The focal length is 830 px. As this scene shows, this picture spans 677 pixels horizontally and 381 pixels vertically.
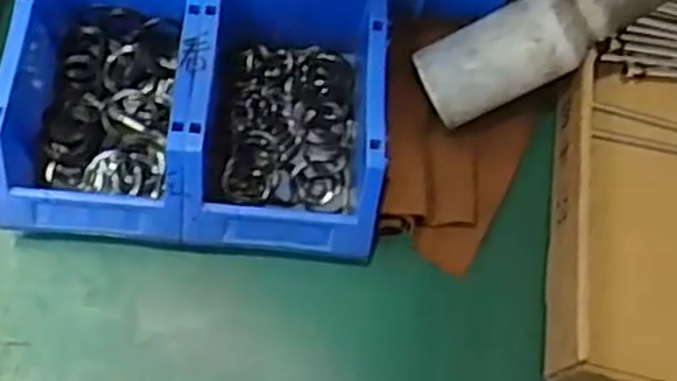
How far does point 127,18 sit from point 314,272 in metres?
0.20

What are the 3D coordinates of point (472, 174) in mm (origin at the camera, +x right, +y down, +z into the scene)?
(82, -11, 520)

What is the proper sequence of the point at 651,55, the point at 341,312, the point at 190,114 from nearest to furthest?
the point at 190,114, the point at 341,312, the point at 651,55

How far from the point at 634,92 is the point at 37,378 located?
0.41 meters

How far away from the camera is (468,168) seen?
0.52 m

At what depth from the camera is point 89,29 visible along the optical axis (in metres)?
0.52

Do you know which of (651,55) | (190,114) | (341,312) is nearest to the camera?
(190,114)

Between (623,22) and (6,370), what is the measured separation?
1.298 feet

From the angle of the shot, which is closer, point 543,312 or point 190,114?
point 190,114

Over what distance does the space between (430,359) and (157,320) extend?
160 mm

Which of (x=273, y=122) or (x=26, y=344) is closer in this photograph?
(x=26, y=344)

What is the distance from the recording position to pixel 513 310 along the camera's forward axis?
0.50 meters

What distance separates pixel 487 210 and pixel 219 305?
0.17m

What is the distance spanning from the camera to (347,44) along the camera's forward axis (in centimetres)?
53.5

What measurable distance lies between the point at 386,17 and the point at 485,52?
0.198 ft

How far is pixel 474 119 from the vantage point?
0.52 m

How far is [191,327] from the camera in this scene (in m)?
0.48

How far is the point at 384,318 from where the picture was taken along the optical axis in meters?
0.50

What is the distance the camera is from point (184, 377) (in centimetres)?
46.3

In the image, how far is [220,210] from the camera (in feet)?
1.51

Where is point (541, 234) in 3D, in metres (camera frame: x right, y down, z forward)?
(0.123, 0.026, 0.516)

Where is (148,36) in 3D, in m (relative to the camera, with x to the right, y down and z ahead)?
(-0.122, -0.099, 0.520)
